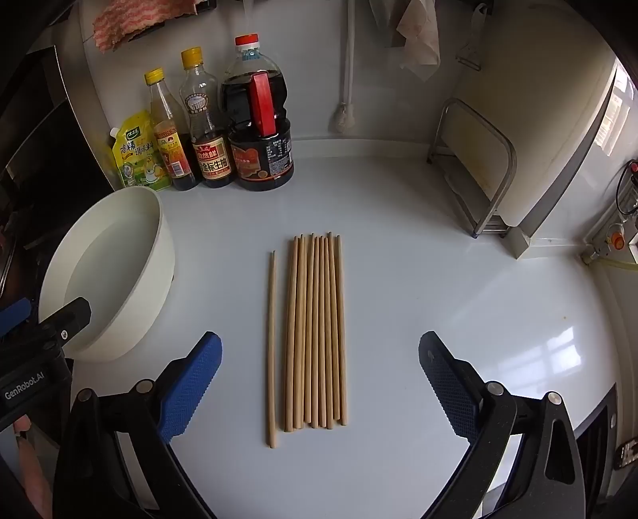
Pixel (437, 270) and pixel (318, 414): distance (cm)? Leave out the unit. 23.8
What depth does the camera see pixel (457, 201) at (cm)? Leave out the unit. 39.1
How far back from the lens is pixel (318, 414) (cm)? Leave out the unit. 21.8
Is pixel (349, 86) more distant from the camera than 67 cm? No.
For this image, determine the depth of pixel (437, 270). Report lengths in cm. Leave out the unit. 31.2
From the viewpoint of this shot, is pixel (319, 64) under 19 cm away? No.
